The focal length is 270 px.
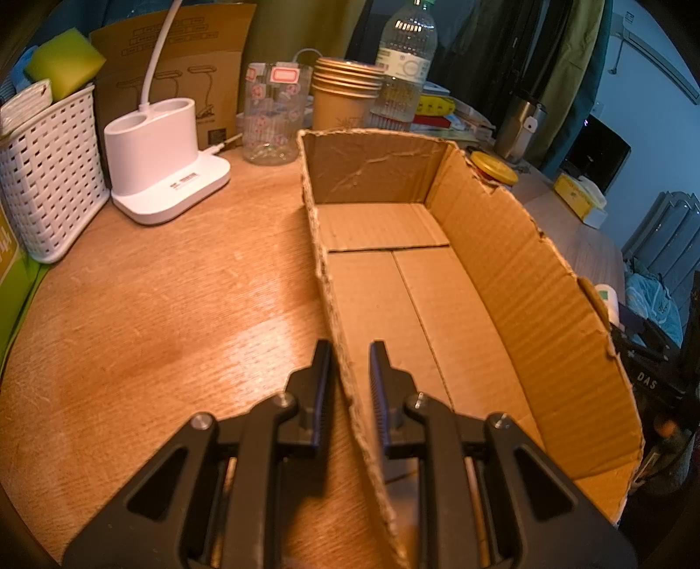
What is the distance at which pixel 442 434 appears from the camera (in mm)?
63

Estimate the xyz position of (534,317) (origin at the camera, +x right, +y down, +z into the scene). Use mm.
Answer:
(112, 20, 132)

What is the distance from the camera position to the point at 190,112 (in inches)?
6.76

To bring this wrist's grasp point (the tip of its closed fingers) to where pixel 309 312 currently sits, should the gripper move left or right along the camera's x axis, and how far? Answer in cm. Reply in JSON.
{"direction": "left", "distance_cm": 2.1}

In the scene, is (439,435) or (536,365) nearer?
(439,435)

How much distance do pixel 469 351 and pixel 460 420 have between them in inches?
3.39

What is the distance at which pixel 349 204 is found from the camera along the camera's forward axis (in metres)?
0.216

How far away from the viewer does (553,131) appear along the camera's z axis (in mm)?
736

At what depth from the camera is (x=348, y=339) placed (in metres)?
0.143

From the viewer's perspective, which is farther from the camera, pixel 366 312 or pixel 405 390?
pixel 366 312

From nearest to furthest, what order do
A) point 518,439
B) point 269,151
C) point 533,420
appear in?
point 518,439 → point 533,420 → point 269,151

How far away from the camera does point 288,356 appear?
13.2cm

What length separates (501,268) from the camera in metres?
0.158

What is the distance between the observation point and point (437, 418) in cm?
6.9

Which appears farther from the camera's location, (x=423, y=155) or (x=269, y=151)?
(x=269, y=151)

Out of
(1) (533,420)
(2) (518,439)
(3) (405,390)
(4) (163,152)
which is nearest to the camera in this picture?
(2) (518,439)

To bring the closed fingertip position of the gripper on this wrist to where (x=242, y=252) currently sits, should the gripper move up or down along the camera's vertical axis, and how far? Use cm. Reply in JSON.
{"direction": "up", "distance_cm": 5.5}

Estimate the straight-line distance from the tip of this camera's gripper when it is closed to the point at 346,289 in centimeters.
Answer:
4.6

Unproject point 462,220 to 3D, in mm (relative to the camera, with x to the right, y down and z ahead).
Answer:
(89, -48, 190)

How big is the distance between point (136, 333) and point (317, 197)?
16.2cm

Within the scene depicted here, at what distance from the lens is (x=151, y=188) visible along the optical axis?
172 millimetres

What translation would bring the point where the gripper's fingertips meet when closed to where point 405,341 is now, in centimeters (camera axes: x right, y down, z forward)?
(3.4, -0.2, 1.8)

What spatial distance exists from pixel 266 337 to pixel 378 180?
149 mm

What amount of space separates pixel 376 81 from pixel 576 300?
0.832 ft

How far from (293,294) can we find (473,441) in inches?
4.82

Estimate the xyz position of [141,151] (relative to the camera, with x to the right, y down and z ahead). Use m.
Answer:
(-0.162, -0.104, 0.146)

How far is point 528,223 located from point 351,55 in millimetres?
472
